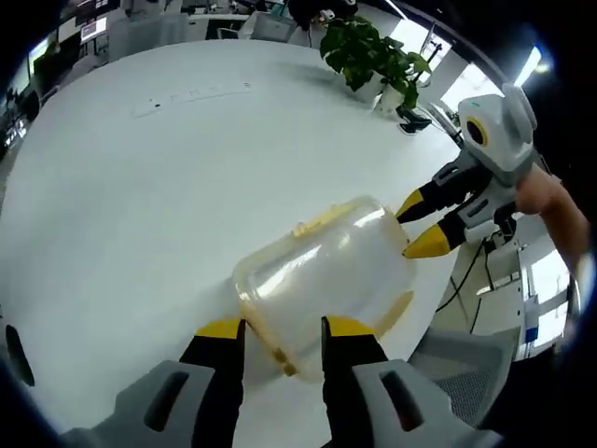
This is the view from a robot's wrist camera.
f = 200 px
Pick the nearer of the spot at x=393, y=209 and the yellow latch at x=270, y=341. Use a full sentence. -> Depth-wise, of the spot at x=393, y=209 and the yellow latch at x=270, y=341, the nearer is the yellow latch at x=270, y=341.
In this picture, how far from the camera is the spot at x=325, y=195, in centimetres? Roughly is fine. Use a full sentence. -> From the lens, the spot at x=325, y=195 is about 28 centimetres away.
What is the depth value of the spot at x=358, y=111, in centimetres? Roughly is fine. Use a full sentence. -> The spot at x=358, y=111 appears at a camera distance of 48 centimetres.
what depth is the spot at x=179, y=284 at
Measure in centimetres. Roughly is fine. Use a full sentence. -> The distance between the lens and the spot at x=179, y=284 is 17 centimetres.
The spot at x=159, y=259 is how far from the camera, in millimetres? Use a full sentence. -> The spot at x=159, y=259 appears at a camera distance of 170 millimetres.
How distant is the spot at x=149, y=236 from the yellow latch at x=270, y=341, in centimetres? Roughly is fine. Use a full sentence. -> The Euclidean distance from the yellow latch at x=270, y=341 to the spot at x=149, y=236 measures 17 centimetres.
